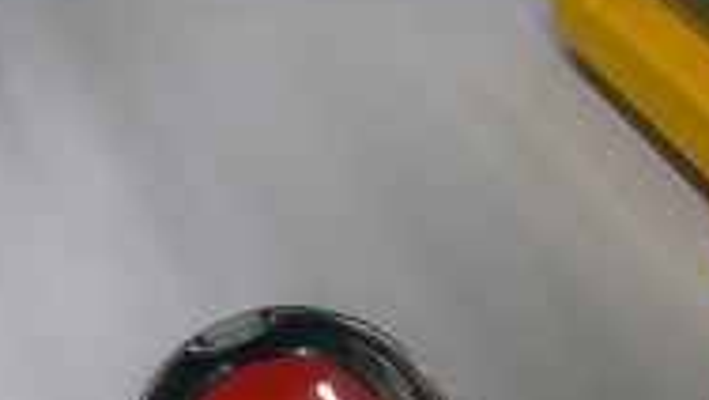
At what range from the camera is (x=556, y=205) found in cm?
20.5

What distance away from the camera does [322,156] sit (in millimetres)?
213

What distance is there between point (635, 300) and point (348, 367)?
0.219ft

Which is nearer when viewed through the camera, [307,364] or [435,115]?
[307,364]

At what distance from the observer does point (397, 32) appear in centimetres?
24.5

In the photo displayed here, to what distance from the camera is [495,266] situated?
193 mm

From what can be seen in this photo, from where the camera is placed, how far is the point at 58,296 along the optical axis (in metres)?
0.182

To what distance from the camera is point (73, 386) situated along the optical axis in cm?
16.7

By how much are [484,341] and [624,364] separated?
2.8cm

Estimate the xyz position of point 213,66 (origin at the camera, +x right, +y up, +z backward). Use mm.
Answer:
(-41, 38, -235)

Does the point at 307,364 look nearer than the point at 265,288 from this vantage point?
Yes

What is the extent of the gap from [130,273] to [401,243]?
2.52 inches

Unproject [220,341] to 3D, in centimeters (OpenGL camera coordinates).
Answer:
(-2.8, -2.9, -16.6)

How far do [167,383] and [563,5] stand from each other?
140mm

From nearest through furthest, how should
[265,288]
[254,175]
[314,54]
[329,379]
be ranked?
1. [329,379]
2. [265,288]
3. [254,175]
4. [314,54]

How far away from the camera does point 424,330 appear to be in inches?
7.11

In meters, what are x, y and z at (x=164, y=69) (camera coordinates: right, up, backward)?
(-0.055, 0.037, -0.234)

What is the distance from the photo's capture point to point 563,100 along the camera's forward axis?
9.01 inches

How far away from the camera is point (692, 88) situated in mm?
198

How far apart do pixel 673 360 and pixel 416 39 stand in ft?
0.371

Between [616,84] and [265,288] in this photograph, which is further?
[616,84]

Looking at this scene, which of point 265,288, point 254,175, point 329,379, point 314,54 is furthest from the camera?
point 314,54

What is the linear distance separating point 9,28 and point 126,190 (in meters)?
0.081
